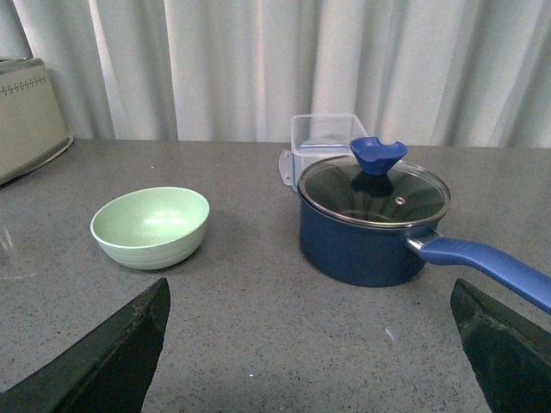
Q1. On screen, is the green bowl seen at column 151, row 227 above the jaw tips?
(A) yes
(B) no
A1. (A)

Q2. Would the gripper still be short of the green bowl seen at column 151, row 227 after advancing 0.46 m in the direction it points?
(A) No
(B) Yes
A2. (A)

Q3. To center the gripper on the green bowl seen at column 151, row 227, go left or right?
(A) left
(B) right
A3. (A)

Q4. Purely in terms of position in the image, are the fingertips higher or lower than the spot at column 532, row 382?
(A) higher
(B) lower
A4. (A)

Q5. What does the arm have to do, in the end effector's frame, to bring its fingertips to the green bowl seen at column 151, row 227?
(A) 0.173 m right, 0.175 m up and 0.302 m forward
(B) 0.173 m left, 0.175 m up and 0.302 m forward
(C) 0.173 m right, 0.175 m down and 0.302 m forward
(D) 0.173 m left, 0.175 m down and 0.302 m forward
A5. (D)

